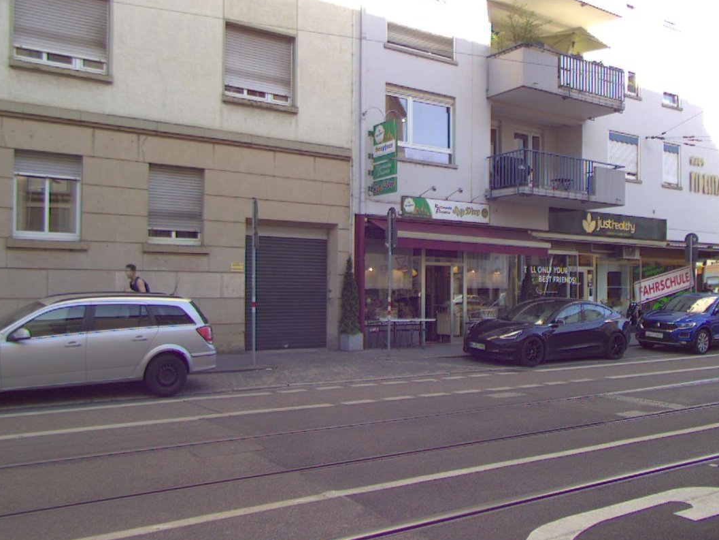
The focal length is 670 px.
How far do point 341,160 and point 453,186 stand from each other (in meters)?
3.60

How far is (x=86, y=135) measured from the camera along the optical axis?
13.5 meters

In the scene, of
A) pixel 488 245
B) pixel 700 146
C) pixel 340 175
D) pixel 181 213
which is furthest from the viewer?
pixel 700 146

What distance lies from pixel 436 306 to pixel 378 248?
302 cm

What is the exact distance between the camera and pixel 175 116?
14.4 meters

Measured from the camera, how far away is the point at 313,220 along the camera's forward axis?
16431 mm

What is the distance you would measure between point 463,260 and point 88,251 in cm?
1037

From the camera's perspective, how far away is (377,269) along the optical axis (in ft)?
59.2

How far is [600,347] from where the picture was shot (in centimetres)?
1601

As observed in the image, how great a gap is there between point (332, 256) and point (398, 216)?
7.34 feet

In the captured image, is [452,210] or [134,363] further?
[452,210]

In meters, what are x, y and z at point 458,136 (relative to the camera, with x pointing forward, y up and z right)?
(18.61, 3.57, 2.77)

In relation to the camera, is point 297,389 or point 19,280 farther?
point 19,280

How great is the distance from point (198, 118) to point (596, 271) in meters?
15.9

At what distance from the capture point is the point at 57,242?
1312cm

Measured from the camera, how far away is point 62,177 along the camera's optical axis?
13.9 meters

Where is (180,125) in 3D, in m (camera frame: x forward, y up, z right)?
(14.35, 2.94, -3.79)

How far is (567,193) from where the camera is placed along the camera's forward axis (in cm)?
1890

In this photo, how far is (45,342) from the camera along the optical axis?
9.49 metres

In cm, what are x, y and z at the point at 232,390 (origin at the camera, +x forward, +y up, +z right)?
(1041, -179, -195)

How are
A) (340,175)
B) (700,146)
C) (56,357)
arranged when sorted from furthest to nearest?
(700,146)
(340,175)
(56,357)

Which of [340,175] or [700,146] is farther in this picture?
[700,146]

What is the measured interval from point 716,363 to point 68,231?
13.2 metres
